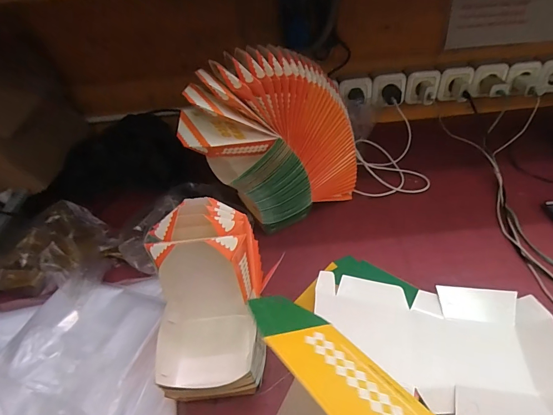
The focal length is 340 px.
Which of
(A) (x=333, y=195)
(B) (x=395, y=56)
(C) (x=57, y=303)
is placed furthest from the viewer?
(B) (x=395, y=56)

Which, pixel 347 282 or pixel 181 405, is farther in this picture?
pixel 347 282

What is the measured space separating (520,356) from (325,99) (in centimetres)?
44.1

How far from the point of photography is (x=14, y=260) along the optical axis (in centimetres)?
60.6

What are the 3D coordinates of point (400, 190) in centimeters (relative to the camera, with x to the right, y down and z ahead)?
(26.8, -3.7, 71.4)

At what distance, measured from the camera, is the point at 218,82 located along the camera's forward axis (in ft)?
1.518

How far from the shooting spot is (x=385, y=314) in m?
0.483

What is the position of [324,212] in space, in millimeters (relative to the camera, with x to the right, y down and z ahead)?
(100, 9, 690)

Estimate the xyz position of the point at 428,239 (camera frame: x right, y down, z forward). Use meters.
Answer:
(0.279, 0.058, 0.605)

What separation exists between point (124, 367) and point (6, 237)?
0.380m

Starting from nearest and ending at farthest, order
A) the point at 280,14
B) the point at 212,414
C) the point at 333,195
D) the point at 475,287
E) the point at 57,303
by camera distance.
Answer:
the point at 212,414, the point at 475,287, the point at 57,303, the point at 333,195, the point at 280,14

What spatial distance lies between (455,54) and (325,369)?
91.1 cm

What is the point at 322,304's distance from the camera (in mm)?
479

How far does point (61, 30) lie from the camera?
0.758 m

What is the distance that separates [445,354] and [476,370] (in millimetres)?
38

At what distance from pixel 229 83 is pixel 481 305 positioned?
46.4cm

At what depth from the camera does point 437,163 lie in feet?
2.488

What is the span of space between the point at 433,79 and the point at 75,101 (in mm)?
877

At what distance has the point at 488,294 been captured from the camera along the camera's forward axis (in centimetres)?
46.9

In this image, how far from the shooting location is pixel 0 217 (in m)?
0.659

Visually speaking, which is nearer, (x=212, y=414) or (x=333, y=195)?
(x=212, y=414)

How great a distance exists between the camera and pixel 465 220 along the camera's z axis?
2.056 ft

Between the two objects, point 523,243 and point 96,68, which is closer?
point 523,243
